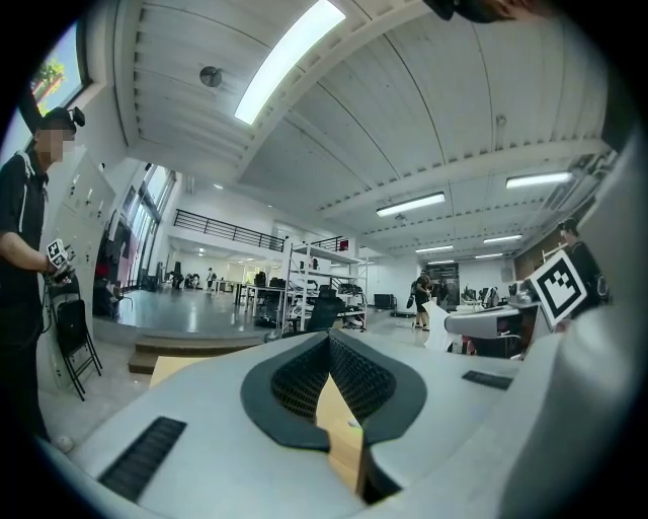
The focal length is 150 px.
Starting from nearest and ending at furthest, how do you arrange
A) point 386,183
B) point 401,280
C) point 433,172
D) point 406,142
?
point 406,142 < point 433,172 < point 386,183 < point 401,280

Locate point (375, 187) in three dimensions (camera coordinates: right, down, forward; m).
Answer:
(0.843, -1.185, 2.388)

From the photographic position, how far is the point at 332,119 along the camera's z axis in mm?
1312

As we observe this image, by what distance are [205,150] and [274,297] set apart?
4009 millimetres

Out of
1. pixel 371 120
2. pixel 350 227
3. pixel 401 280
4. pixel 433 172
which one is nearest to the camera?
pixel 371 120

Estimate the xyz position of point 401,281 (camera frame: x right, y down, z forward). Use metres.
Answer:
(2.647, 0.838, 4.964)

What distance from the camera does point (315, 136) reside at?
1548 mm

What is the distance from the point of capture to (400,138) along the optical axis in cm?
143.6

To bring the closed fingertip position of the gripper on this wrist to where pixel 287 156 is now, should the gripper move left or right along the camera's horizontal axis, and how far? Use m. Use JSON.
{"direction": "left", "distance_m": 0.537}

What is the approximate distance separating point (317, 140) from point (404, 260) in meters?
4.64

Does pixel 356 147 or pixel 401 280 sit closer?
pixel 356 147

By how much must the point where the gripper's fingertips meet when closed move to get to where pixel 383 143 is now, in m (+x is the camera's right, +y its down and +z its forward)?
(0.702, -1.445, 1.447)

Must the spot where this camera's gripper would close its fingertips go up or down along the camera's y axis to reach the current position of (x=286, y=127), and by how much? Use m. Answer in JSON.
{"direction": "up", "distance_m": 1.547}

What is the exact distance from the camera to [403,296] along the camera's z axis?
4.89 meters

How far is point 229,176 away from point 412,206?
115.47 inches

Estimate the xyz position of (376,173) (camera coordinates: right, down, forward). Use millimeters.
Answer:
(779, -1274, 2112)

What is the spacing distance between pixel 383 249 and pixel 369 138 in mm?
3872

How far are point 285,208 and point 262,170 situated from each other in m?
0.82

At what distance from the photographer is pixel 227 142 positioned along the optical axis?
154.1 cm

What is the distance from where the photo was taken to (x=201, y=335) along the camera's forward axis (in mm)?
1688

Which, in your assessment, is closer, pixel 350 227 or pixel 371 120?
pixel 371 120

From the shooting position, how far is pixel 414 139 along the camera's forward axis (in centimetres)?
140.3

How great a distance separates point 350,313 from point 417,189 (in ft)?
8.93

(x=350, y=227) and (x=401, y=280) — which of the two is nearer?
(x=350, y=227)

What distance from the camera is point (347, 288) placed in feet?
11.10

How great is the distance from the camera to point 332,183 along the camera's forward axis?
8.036 ft

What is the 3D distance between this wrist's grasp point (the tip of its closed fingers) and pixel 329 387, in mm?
594
